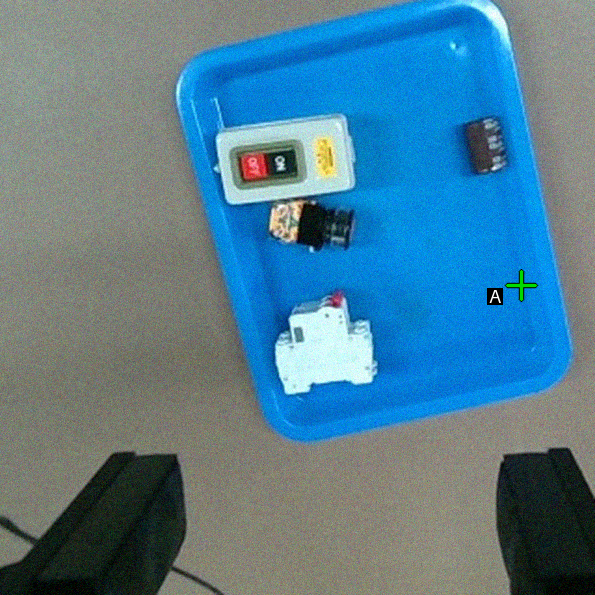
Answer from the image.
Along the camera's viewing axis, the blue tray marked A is 614 mm out.
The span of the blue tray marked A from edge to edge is 265 mm.
